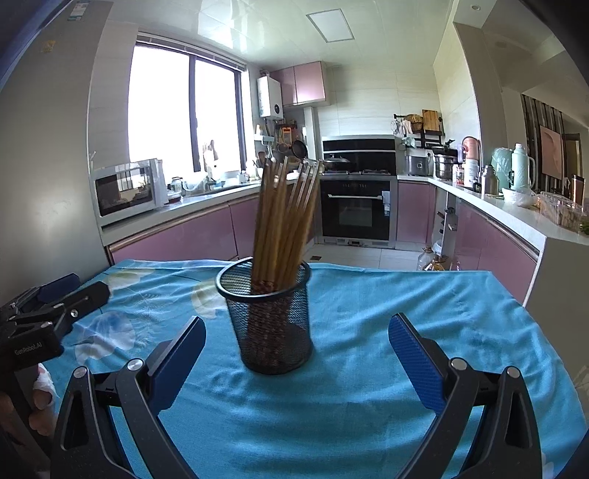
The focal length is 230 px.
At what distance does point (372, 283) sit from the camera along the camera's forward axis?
35.3cm

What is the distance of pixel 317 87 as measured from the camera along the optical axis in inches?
85.30

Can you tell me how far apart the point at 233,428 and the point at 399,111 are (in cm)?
305.6

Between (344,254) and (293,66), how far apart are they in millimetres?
2441

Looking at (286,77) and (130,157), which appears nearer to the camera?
(130,157)

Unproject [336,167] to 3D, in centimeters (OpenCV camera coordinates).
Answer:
(46.3, -100.4, 242.7)

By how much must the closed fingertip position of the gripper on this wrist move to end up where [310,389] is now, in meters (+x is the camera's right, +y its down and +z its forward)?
(0.013, 0.089, 0.057)

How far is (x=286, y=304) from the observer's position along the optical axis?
0.606 ft

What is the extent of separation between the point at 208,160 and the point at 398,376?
1.748 metres

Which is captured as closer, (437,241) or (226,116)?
(437,241)

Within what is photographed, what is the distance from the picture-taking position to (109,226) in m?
0.738

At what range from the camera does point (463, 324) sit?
22.2cm

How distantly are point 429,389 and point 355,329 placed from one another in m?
0.201

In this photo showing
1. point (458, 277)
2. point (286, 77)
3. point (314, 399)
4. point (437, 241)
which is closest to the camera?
point (314, 399)

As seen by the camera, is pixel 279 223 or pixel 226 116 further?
pixel 226 116

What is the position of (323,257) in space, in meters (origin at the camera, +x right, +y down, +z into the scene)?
(0.284, 0.018, 2.298)

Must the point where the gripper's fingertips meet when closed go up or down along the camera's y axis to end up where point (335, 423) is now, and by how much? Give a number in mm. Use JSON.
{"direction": "down", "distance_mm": 102}

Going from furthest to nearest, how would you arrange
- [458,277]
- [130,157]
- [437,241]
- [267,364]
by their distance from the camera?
[437,241]
[130,157]
[458,277]
[267,364]

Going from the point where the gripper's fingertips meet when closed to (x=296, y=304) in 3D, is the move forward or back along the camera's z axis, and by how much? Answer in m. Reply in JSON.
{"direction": "forward", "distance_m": 0.063}

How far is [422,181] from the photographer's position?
1908 millimetres

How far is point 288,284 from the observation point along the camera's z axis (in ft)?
0.723

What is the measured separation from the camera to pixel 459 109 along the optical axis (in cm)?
130.9

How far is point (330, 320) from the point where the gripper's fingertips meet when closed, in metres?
0.167

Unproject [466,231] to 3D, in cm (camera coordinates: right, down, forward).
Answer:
(85.5, -11.7, 89.2)

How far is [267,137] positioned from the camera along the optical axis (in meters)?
2.322

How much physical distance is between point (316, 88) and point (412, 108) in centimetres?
120.0

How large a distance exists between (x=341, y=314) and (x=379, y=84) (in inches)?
117.70
